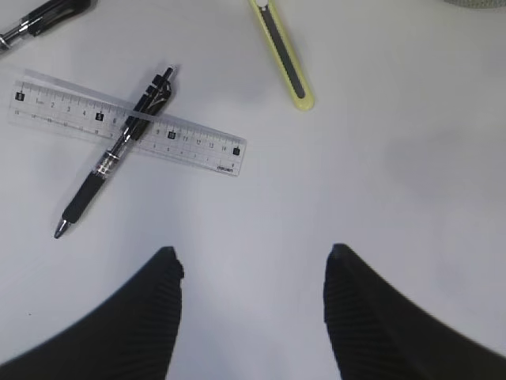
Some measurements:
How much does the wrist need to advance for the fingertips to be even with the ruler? Ignoring sideways offset, the ruler is ahead of the fingertips along the tool axis by 163 millimeters.
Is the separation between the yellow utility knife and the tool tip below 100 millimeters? nope
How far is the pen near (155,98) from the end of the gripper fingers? From the fingertips, the distance to the pen near (155,98) comes to 191 millimeters.
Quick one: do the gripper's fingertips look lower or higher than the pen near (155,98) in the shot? The gripper's fingertips are lower in the shot.
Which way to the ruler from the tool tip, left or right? To bring the tool in line with the ruler, nudge it left.
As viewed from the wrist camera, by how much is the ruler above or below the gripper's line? The up/down offset of the ruler from the tool axis, in the end effector's frame, is 6 millimeters up.
